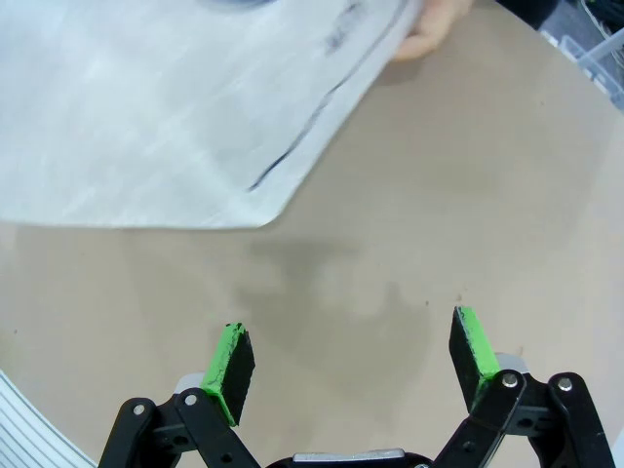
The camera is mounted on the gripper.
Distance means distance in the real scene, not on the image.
Between the spot at pixel (596, 267) and the spot at pixel (179, 352), the distance is 0.381 m.
Between the spot at pixel (99, 413) and the spot at pixel (257, 321), the distance is 0.159 m.
Between the spot at pixel (333, 353) and the spot at pixel (299, 301), the distance is 0.045 m.
